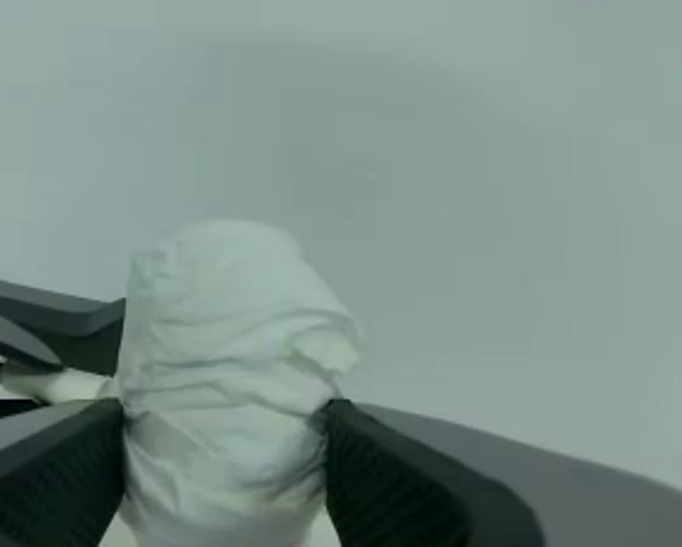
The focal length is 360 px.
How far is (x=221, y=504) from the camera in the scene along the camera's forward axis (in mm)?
96

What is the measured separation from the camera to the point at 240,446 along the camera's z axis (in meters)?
0.100

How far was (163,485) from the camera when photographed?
9.5cm

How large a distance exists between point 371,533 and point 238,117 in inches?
13.66

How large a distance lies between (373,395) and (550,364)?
21.2cm

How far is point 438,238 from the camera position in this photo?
38.5 cm

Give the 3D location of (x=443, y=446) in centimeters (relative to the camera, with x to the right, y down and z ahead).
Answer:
(2.5, 4.0, 8.6)

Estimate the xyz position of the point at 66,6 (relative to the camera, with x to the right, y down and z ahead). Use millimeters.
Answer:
(-305, -316, 276)

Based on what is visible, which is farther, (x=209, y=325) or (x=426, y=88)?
(x=426, y=88)

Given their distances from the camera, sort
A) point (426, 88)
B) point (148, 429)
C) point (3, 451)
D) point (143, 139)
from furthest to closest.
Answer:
point (426, 88), point (143, 139), point (148, 429), point (3, 451)

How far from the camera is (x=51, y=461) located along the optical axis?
2.49 inches

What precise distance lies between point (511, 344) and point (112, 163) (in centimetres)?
46.9

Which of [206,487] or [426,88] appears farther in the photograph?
[426,88]

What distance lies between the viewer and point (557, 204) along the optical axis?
412 millimetres

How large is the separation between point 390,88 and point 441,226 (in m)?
0.151

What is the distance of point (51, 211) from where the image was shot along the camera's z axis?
300 mm

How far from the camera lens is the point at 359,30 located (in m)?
0.351

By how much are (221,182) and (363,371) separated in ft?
0.780

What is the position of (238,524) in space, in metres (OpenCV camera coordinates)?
(-0.025, 0.075, 0.098)

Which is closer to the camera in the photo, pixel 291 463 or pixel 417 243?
pixel 291 463

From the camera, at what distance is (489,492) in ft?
0.217

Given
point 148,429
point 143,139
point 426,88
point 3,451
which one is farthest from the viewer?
point 426,88

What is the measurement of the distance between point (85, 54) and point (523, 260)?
0.537 m
